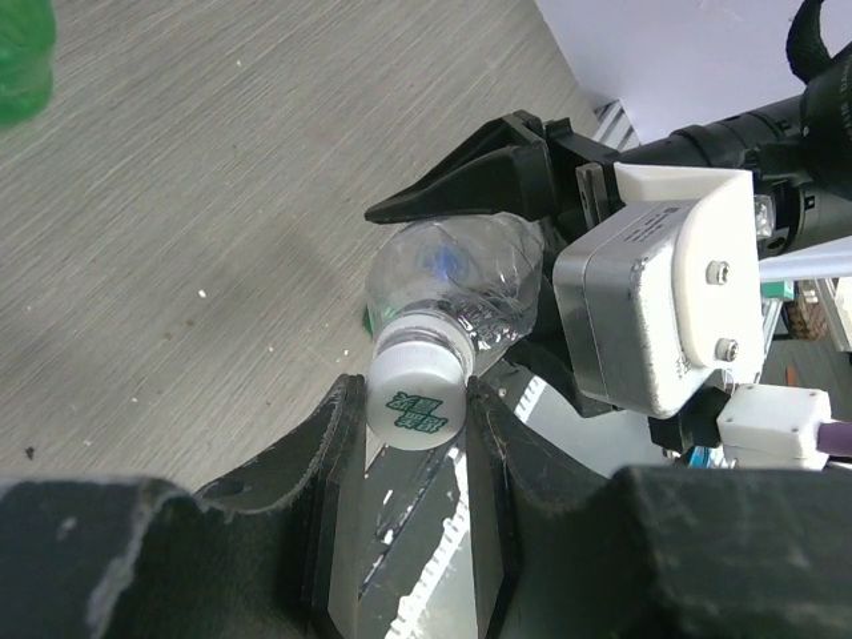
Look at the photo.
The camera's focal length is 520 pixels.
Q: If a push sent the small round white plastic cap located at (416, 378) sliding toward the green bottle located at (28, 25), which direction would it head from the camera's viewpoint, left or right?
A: Left.
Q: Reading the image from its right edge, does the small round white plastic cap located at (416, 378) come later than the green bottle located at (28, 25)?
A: No.
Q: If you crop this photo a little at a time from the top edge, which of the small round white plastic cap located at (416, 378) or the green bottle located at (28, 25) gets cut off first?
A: The green bottle.
